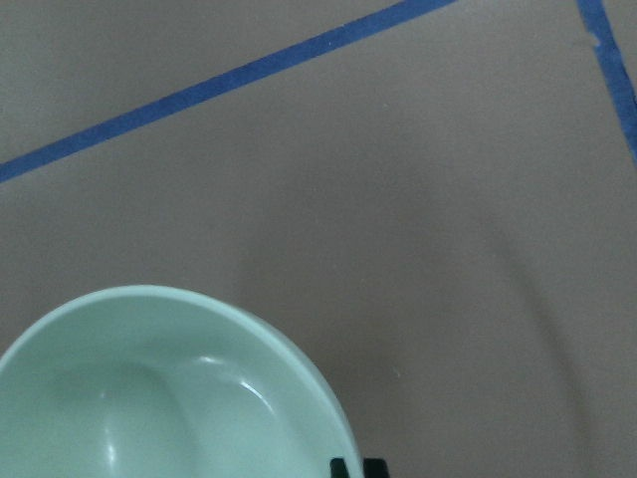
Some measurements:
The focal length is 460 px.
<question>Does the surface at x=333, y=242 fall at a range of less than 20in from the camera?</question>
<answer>Yes</answer>
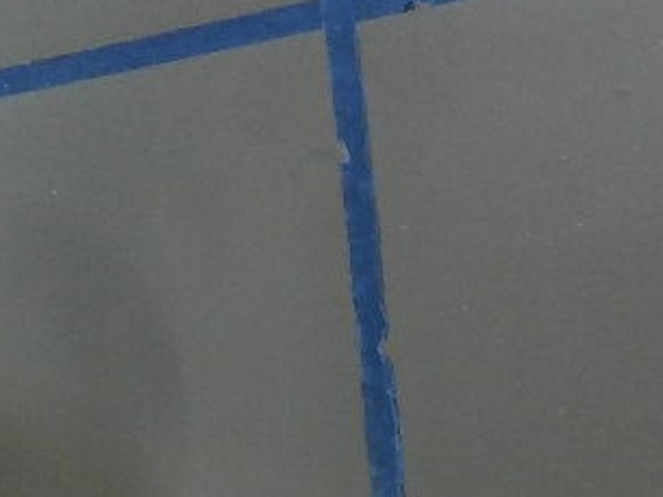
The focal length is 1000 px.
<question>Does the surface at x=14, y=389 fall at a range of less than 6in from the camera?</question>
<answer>No</answer>
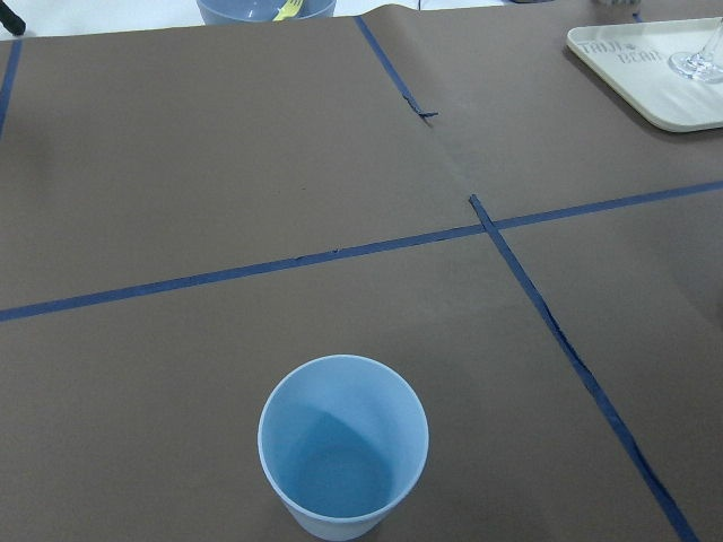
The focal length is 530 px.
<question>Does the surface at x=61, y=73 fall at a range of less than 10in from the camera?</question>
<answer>No</answer>
